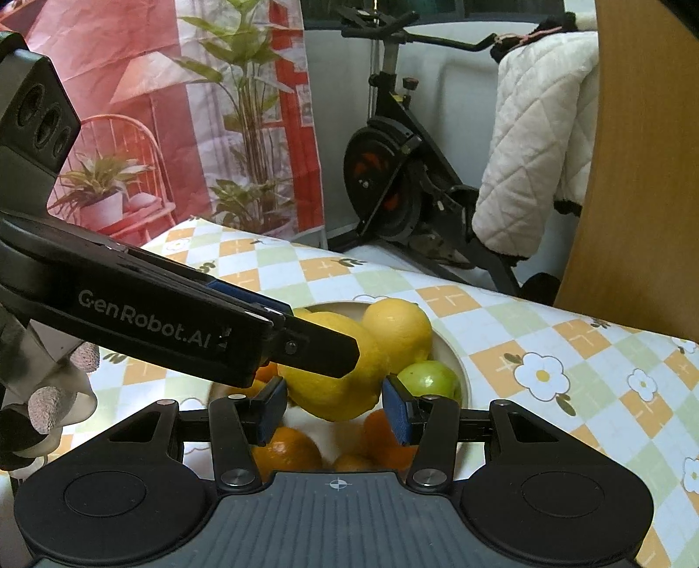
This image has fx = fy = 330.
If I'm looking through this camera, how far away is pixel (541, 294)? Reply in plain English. Pixel (541, 294) sits about 91.9 cm away.
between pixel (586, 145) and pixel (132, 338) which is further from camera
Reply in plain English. Pixel (586, 145) is the farther one.
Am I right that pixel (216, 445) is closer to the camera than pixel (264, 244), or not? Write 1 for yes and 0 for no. 1
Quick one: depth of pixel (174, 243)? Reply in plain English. Roughly 52.0 cm.
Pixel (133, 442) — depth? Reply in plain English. Somewhere near 6.1 cm.
